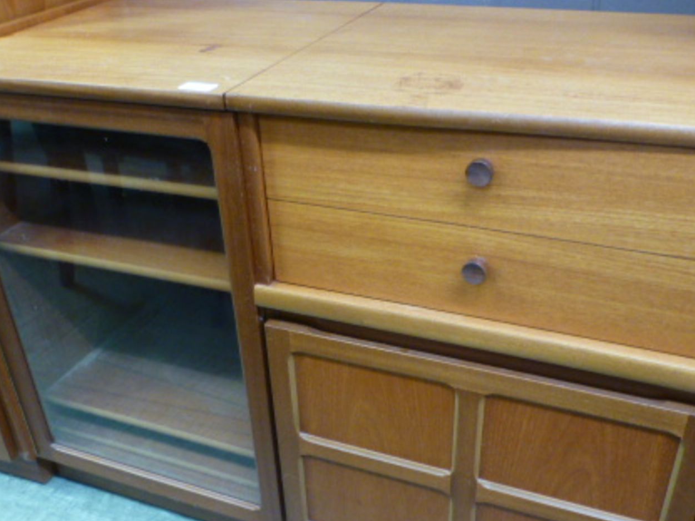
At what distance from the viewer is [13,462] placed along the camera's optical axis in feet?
4.98

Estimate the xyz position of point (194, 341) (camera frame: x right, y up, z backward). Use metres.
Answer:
(-0.32, -0.17, -1.55)

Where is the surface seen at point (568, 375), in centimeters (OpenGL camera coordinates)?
(28, -15, -94)

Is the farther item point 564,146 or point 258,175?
point 258,175

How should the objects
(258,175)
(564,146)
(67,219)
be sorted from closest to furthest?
(564,146) → (258,175) → (67,219)

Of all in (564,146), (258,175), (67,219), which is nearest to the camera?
(564,146)

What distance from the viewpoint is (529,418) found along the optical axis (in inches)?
38.6

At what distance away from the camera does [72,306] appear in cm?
148

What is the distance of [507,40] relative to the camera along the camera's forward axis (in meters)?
1.05

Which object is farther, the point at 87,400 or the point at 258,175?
the point at 87,400

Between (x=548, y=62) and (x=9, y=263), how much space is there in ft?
3.08

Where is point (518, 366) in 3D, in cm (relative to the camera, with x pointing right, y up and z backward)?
(22, -14, -96)

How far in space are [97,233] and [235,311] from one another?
360 millimetres

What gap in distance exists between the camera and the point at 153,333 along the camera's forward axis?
158 centimetres

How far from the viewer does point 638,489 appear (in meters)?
0.97

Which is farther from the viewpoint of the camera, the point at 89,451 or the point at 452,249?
the point at 89,451

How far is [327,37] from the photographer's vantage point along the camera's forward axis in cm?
112

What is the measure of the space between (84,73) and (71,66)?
5 cm

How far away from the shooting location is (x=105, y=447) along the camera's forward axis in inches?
56.8

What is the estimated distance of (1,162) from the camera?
3.95 feet

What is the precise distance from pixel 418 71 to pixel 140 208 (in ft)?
1.97

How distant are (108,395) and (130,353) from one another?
0.12m

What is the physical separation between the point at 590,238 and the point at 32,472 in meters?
1.24
